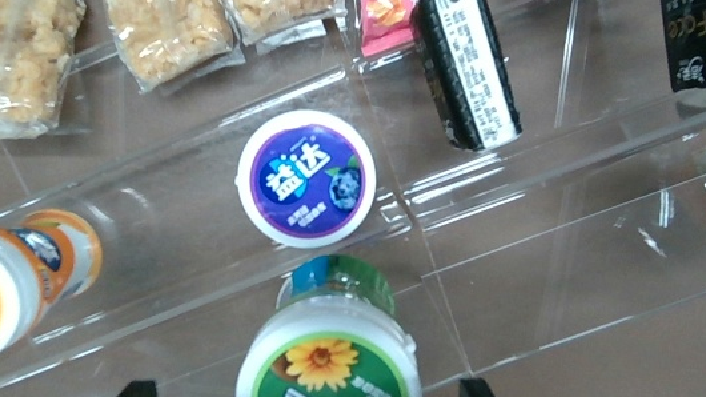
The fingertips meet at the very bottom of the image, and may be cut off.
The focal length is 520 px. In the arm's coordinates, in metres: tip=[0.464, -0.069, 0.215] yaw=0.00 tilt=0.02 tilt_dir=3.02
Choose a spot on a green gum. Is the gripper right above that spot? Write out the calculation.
Green gum: at (327, 388)
Going straight down, the gripper lands at: (313, 384)
Error right in the image ~ 0.004 m
Error up in the image ~ 0.003 m
Image right, in the arm's axes = (cos(yaw), sin(yaw)) = (cos(0.00), sin(0.00)) = (1.000, 0.000)
Image up, in the arm's axes = (-sin(yaw), cos(yaw)) = (0.000, 1.000)
Move = error right * image right + error up * image up = 0.004 * (1.000, 0.000) + 0.003 * (0.000, 1.000) = (0.004, 0.003) m
New position = tip + move = (0.464, -0.069) + (0.004, 0.003) = (0.468, -0.066) m
Length of the move = sqrt(0.004**2 + 0.003**2) = 0.005 m
Lined up (within 0.02 m)? 0.005 < 0.02, so yes
